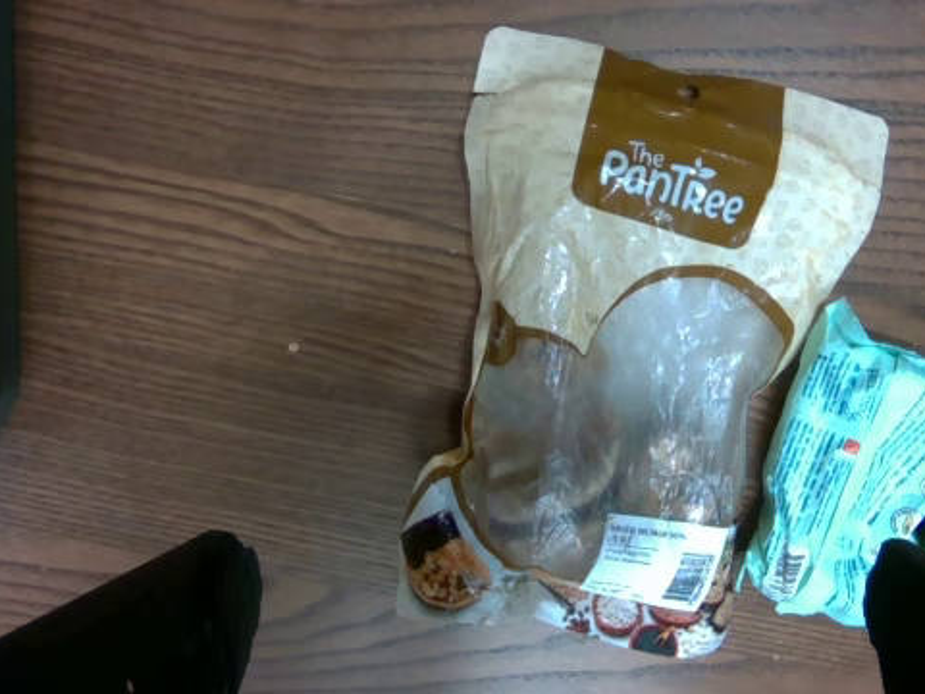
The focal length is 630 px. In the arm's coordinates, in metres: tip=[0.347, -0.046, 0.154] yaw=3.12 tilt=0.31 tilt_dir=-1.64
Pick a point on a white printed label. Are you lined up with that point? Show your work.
White printed label: pixel (667, 560)
Going straight down, the gripper lands at: (545, 395)
Error right in the picture ≈ 0.045 m
Error up in the picture ≈ -0.063 m
Picture right, in the arm's axes = (cos(yaw), sin(yaw)) = (cos(3.12), sin(3.12)) = (-1.000, 0.022)
Picture up, in the arm's axes = (-sin(yaw), cos(yaw)) = (-0.022, -1.000)
Move = error right * picture right + error up * picture up = 0.045 * (-1.000, 0.022) + (-0.063) * (-0.022, -1.000) = (-0.044, 0.064) m
Target = tip + move = (0.347, -0.046) + (-0.044, 0.064) = (0.303, 0.018) m
Length of the move = sqrt((-0.044)^2 + 0.064^2) = 0.078 m
Lined up (within 0.02 m)? 0.078 >= 0.02, so no
